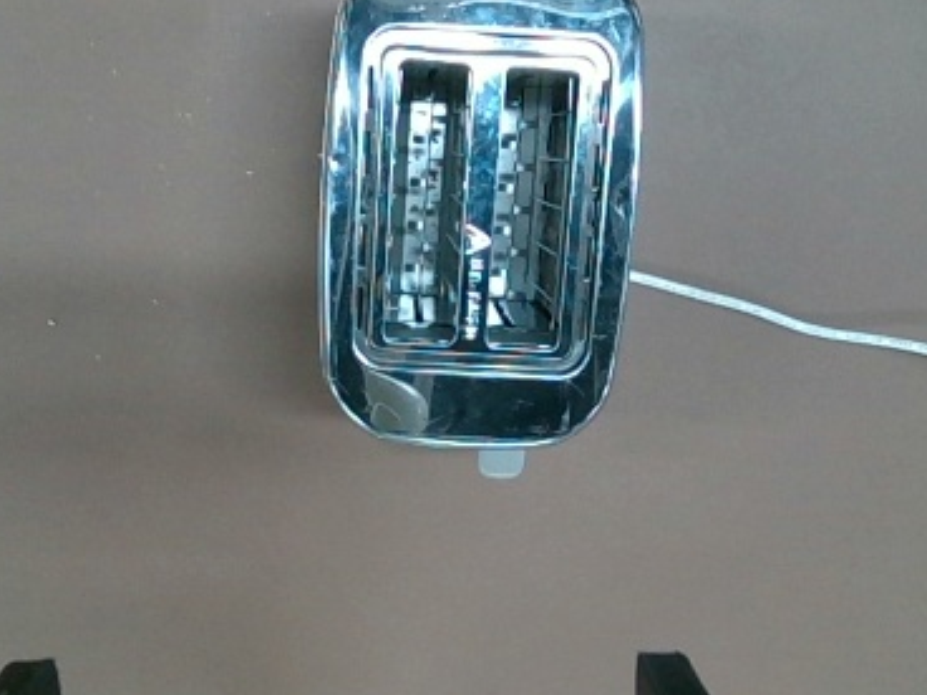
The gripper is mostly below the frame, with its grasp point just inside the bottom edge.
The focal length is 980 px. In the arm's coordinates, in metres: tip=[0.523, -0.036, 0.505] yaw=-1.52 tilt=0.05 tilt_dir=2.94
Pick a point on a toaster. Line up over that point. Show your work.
Toaster: at (484, 227)
Spot straight below the gripper: (394, 323)
Offset right in the picture ≈ 0.046 m
Offset up in the picture ≈ 0.052 m
Picture right, in the arm's axes = (cos(yaw), sin(yaw)) = (cos(-1.52), sin(-1.52)) = (0.051, -0.999)
Picture up, in the arm's axes = (-sin(yaw), cos(yaw)) = (0.999, 0.051)
Move = offset right × picture right + offset up × picture up = 0.046 × (0.051, -0.999) + 0.052 × (0.999, 0.051) = (0.054, -0.043) m
Target = tip + move = (0.523, -0.036) + (0.054, -0.043) = (0.577, -0.079) m
Distance to move = √(0.054² + (-0.043)²) = 0.069 m
Lined up before moving (within 0.02 m)? 0.069 ≥ 0.02, so no
